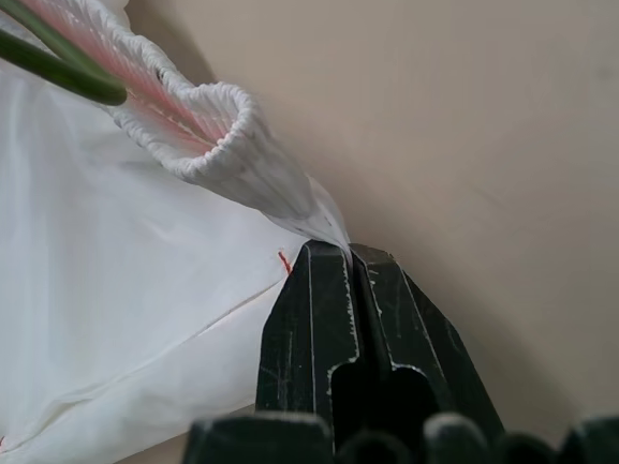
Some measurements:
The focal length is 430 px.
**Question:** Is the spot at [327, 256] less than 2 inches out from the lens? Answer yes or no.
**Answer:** No.

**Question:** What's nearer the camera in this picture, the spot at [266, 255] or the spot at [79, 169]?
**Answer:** spot at [266, 255]

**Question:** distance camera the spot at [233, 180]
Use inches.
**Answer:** 2.8

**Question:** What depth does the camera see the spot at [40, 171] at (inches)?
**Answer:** 7.0

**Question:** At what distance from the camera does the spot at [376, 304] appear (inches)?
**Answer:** 2.6

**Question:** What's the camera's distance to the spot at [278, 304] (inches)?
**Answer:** 2.7

